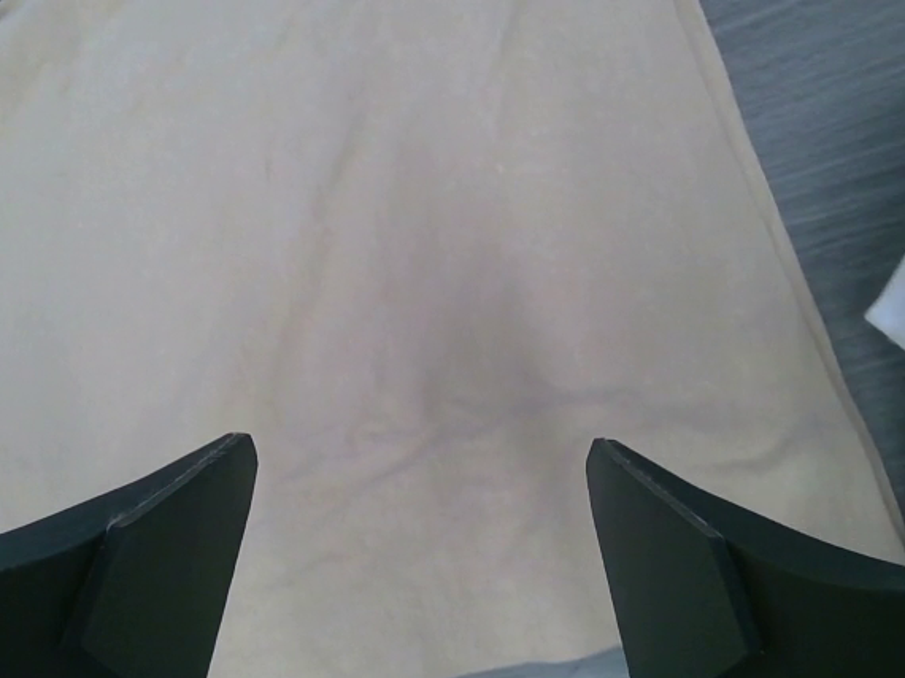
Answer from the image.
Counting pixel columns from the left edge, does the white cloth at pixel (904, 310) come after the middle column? yes
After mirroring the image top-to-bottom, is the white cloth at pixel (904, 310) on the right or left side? right
